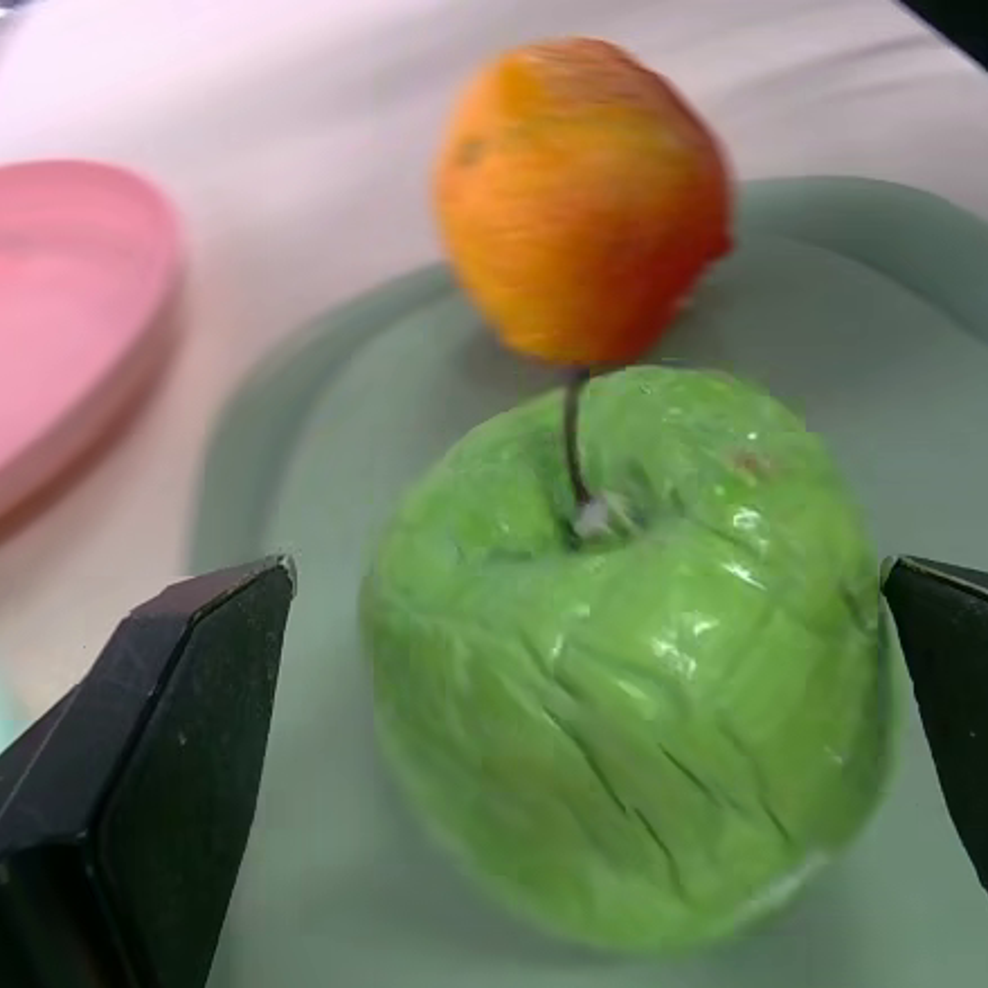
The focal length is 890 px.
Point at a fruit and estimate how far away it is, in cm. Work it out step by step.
Pixel: (586, 190)
Endpoints: (455, 110), (687, 292)
Span in pixels = sqrt((687 - 455)^2 + (292 - 110)^2) = 295 px
Actual span ≈ 6.3 cm
Depth = focal length * actual span / span in pixels = 890 * 6.3 / 295 = 19.0 cm
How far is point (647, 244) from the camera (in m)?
0.18
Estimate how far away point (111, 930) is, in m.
0.06
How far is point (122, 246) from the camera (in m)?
0.29
